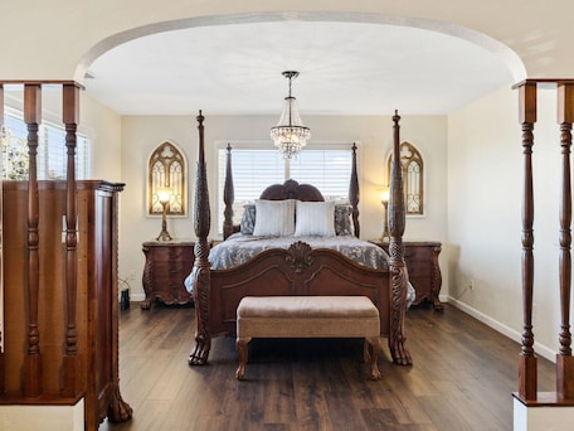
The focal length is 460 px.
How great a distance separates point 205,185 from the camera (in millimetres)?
4005

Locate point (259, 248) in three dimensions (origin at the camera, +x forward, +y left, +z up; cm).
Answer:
(409, 25, -30)

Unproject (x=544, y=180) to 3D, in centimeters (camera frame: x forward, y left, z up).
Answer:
(401, -220, 29)

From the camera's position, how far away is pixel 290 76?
440 cm

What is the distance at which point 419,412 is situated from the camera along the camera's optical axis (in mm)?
2838

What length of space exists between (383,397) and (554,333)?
178 cm

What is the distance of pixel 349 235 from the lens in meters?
5.57

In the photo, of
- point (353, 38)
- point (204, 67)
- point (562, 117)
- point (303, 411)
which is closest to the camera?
point (562, 117)

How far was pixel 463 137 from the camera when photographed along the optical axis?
586 cm

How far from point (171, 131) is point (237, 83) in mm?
1876

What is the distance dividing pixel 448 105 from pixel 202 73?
10.3 feet

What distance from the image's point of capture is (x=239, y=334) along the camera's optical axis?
3.44 meters

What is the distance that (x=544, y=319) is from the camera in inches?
157

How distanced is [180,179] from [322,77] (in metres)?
2.64

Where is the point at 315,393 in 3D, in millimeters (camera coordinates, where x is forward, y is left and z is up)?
(3120, -193, -1228)

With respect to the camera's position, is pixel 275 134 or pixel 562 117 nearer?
pixel 562 117

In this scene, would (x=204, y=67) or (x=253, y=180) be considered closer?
(x=204, y=67)

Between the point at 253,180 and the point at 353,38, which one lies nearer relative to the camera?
the point at 353,38

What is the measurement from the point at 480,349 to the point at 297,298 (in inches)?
70.6

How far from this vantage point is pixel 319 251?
398 centimetres

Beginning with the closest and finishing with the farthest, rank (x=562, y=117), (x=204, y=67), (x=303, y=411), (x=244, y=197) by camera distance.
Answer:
(x=562, y=117) < (x=303, y=411) < (x=204, y=67) < (x=244, y=197)

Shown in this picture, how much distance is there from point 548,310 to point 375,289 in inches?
57.4

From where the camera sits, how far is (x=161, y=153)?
6.26m
